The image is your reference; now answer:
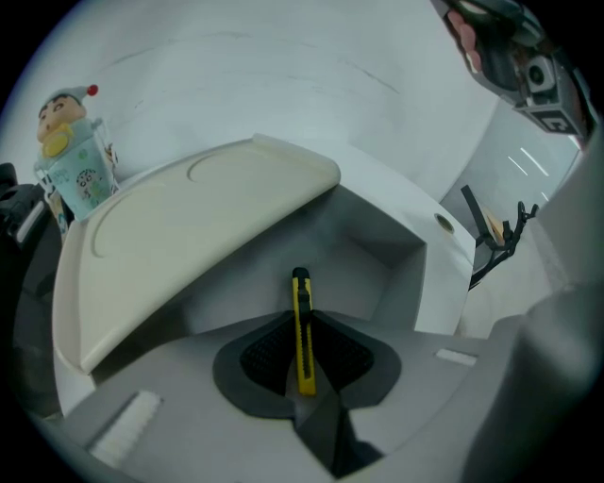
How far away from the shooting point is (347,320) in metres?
0.081

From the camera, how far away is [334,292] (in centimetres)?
12.7

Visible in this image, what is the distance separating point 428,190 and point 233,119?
1604 millimetres

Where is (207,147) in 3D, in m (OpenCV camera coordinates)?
(-0.277, -0.269, 0.325)

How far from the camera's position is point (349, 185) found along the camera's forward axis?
27.9 centimetres

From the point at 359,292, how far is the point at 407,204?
267 millimetres

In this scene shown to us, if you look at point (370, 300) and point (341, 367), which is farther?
point (370, 300)

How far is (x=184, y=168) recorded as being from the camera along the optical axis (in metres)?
0.112

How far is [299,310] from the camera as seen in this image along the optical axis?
104 mm

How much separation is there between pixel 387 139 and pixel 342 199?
2.822 ft

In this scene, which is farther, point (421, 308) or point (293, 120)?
point (293, 120)

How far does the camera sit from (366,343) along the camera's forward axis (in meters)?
0.058

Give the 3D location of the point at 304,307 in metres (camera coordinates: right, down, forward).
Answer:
(0.001, 0.053, 0.106)

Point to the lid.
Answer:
[190, 235]

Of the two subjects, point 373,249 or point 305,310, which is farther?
point 373,249

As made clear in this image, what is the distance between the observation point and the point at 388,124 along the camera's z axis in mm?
566

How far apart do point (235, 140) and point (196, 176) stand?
363 mm

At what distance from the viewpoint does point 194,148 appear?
0.305 metres

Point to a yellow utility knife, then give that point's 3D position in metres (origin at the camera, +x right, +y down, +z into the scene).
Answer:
(303, 331), at (0.001, 0.070, 0.098)
